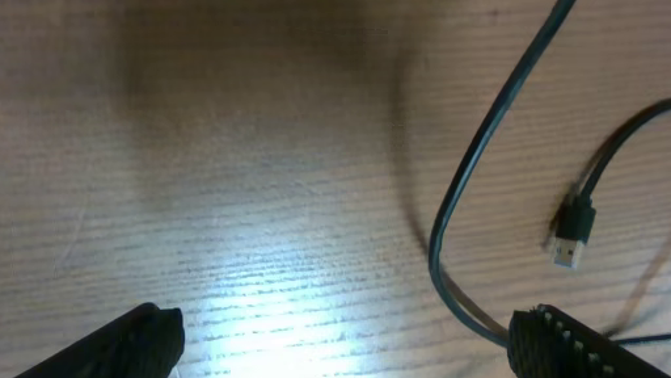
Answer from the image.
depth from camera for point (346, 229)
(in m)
0.183 m
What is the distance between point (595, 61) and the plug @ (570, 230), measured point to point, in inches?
3.3 in
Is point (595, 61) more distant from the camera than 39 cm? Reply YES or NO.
NO
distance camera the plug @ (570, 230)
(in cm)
20.7 cm
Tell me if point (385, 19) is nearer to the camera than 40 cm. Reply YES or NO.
YES
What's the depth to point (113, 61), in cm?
15.2 cm
